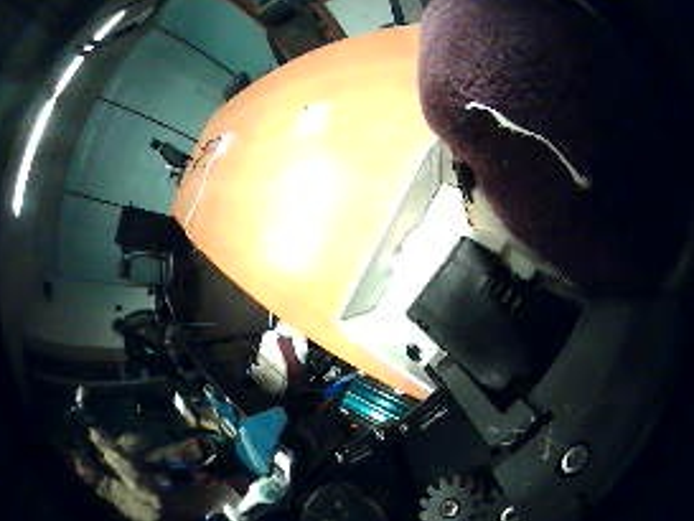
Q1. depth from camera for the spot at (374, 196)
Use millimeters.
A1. 463 mm

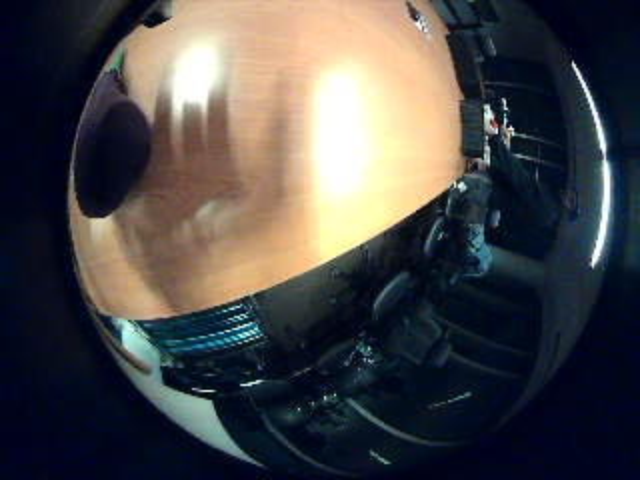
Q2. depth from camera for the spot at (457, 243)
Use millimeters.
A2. 1487 mm

